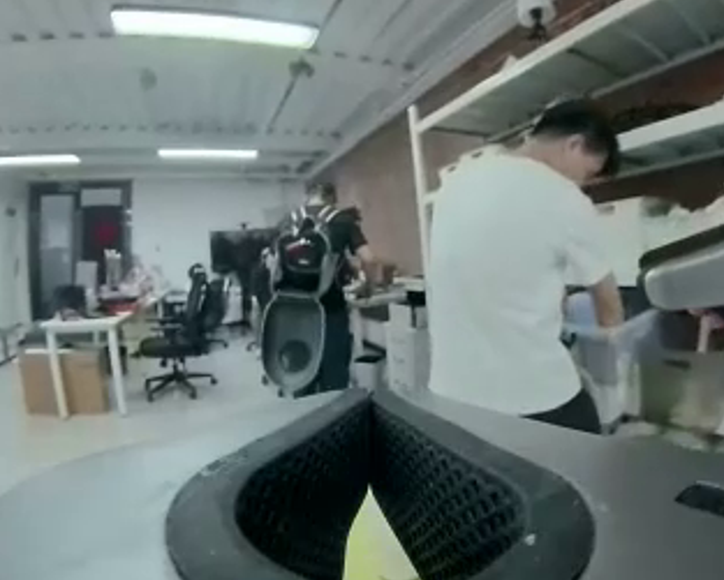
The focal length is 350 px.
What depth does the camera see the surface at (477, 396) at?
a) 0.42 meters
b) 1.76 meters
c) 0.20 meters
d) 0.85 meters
d)
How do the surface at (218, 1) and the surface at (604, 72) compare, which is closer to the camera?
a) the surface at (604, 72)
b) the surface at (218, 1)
a)
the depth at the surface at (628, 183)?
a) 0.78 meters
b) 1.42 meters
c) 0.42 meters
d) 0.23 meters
b)
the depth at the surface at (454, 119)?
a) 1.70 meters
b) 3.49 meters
a)
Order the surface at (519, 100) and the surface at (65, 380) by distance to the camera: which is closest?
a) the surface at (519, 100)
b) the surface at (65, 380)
a)
